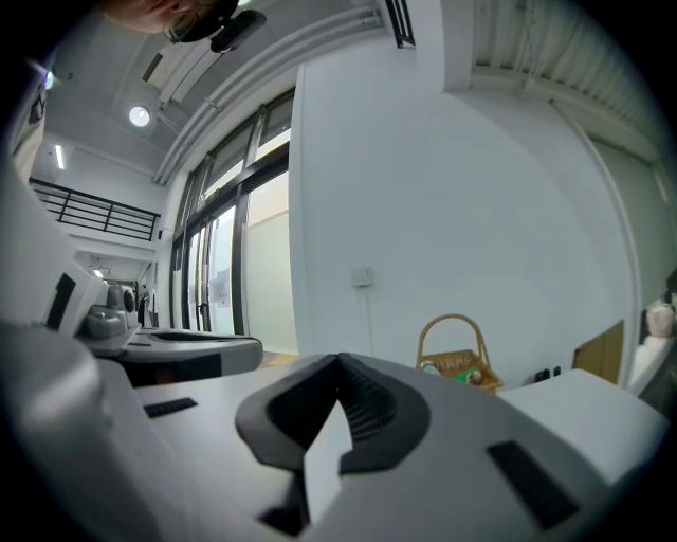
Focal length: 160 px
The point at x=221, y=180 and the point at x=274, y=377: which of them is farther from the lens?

The point at x=221, y=180

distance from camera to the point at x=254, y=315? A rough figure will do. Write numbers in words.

One hundred thirty-six centimetres

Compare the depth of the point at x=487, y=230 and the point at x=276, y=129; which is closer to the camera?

The point at x=487, y=230

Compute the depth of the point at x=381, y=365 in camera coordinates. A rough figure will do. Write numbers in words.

Eight centimetres

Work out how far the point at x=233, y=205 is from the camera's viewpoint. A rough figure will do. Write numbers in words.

One hundred sixty-seven centimetres

